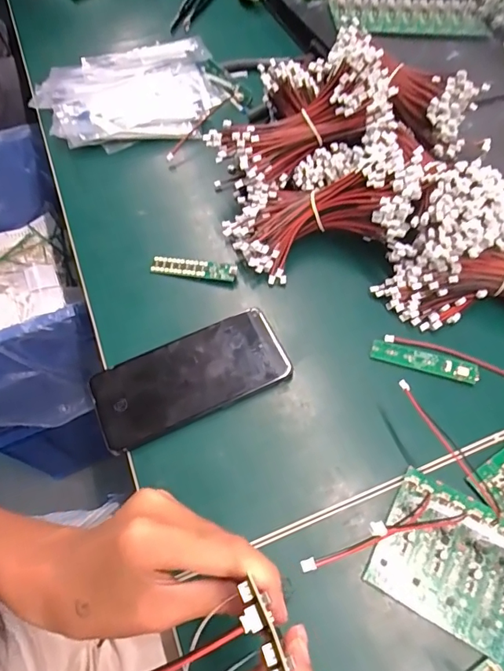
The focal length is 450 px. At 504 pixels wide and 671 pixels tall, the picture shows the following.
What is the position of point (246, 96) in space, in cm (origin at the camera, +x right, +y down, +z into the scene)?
(-0.7, -28.4, 53.0)

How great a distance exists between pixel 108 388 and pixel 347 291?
8.76 inches

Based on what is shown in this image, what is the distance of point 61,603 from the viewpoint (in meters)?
0.211

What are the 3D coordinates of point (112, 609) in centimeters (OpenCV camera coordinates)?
(-6.4, 12.5, 20.4)

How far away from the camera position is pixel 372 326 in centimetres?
38.5

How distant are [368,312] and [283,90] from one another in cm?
24.5

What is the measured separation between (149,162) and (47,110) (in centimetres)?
13.2

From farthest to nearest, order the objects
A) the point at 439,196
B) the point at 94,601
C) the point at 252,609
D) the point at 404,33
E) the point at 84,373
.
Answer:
the point at 84,373 → the point at 404,33 → the point at 439,196 → the point at 94,601 → the point at 252,609

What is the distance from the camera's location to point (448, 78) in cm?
41.2

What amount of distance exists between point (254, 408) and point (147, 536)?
0.564 ft

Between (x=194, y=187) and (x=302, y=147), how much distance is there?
123 mm

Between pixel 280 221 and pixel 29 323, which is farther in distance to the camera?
pixel 29 323

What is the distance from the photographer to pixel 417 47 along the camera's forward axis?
54.5 centimetres

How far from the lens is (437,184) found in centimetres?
36.3

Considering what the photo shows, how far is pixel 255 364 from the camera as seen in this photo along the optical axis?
36.2 centimetres

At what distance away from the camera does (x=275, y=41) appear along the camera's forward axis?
71.4 cm

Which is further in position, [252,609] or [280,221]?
[280,221]

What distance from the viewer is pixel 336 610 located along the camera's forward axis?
290 mm

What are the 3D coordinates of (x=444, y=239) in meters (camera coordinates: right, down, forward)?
(0.154, -0.077, 0.356)

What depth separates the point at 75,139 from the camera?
0.477m

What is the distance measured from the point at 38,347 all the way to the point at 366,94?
491 millimetres

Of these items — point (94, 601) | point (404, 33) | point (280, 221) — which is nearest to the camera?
point (94, 601)

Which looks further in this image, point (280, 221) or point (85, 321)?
point (85, 321)
